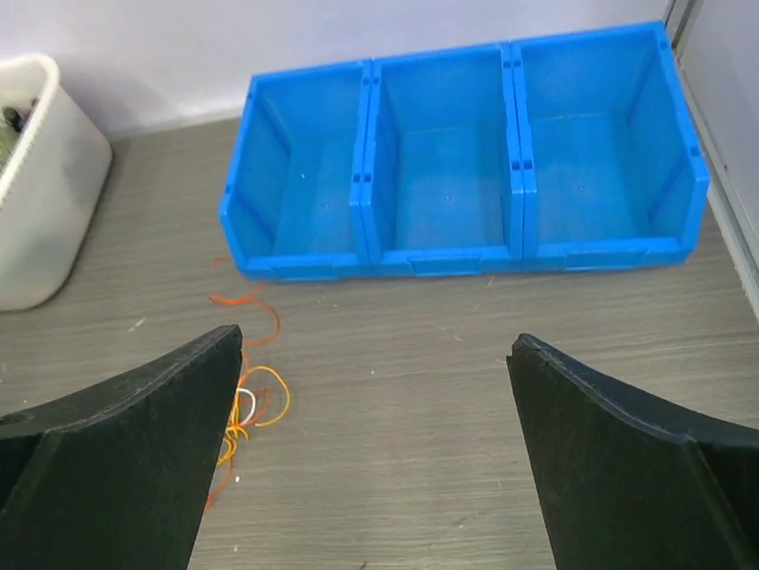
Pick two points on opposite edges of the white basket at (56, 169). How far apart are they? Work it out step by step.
Physical size ≈ 29.0 cm
Opposite edges: (56, 64), (56, 291)
Size in the image = 291 - 64 = 227 px
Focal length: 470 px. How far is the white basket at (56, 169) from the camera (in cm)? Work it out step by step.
Distance from the camera = focal length × physical size / size in the image = 470 × 29.0 / 227 = 60.0 cm
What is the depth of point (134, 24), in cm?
60.6
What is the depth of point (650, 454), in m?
0.072
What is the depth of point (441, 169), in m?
0.577
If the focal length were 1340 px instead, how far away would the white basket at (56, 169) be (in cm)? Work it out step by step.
Distance from the camera = focal length × physical size / size in the image = 1340 × 29.0 / 227 = 171.2 cm
